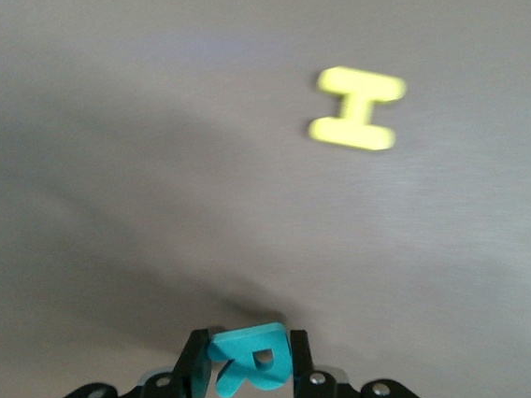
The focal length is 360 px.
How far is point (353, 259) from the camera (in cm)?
16.5
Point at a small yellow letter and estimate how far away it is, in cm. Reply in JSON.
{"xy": [361, 88], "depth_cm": 14.8}
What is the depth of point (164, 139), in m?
0.158
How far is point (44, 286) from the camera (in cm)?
16.6
